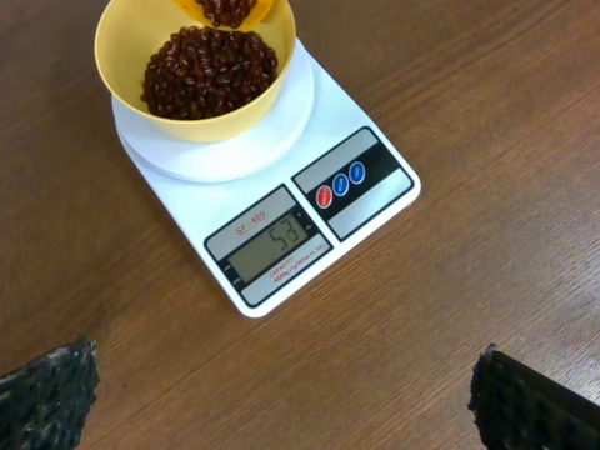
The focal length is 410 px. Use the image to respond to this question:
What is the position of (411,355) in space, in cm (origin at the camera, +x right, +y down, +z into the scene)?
(7.3, 8.6, 26.7)

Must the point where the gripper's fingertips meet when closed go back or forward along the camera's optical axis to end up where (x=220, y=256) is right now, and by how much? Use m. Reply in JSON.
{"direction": "forward", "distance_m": 0.170}

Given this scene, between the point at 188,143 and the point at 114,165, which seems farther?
the point at 114,165

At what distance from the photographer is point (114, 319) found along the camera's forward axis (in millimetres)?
274

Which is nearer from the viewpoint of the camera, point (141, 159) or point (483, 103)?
point (141, 159)

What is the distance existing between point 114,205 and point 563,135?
34.4 centimetres

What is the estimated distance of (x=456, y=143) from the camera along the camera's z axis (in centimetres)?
31.0

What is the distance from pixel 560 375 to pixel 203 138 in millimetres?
272

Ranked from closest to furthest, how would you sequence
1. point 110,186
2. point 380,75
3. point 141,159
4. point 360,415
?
point 360,415 < point 141,159 < point 110,186 < point 380,75

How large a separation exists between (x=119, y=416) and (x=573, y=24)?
45.9 centimetres

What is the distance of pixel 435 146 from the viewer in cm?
30.9

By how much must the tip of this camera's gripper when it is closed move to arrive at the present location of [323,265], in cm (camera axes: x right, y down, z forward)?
(1.8, -0.7, 17.5)

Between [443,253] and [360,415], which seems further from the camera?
[443,253]

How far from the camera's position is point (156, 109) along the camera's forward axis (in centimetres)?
26.8

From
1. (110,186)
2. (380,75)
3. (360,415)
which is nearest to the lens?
(360,415)

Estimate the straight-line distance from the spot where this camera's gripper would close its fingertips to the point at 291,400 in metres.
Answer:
0.18

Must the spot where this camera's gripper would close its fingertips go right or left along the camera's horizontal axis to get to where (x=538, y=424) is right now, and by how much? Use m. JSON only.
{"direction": "right", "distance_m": 0.048}

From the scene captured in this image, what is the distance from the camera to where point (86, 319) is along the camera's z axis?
27.4cm

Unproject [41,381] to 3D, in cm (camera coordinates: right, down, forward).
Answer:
(-4.8, 2.9, 7.4)

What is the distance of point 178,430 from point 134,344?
0.205 feet

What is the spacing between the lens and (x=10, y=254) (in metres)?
0.29

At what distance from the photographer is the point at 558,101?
0.32 m

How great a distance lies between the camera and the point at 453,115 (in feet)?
1.04

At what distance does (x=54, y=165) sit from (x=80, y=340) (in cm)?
13.7

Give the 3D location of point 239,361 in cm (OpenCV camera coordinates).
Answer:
(-4.0, 9.0, 26.6)

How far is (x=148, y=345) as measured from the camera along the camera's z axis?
0.882 feet

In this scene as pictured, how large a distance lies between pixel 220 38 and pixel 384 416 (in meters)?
0.28
